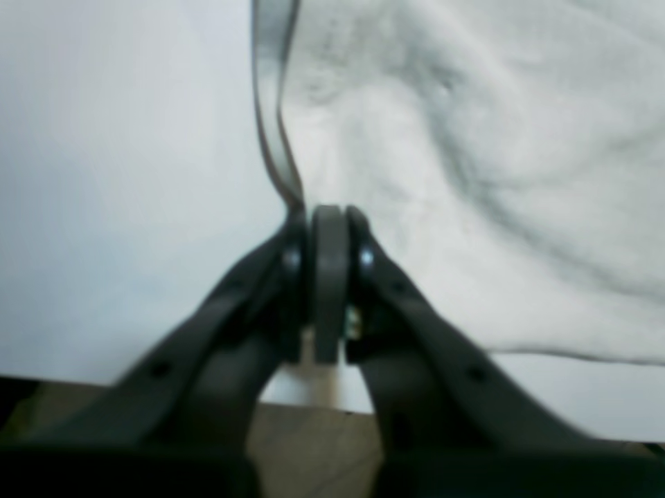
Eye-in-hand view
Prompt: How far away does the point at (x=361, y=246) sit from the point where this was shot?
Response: 9.8 cm

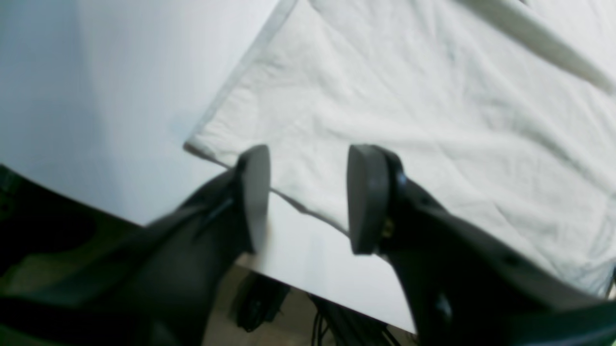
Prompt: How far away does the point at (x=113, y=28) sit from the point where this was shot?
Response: 14.6 cm

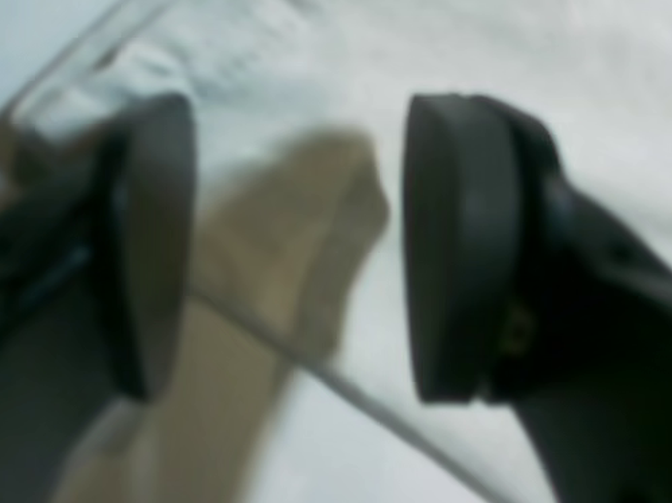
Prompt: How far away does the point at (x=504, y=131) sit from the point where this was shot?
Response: 9.0 cm

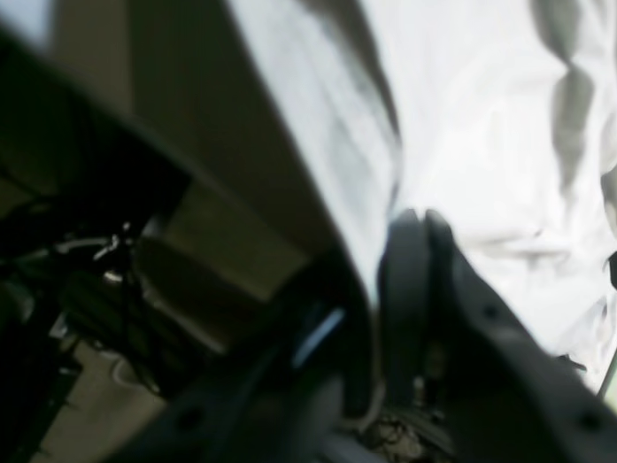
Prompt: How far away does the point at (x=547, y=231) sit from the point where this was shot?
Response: 29.3 cm

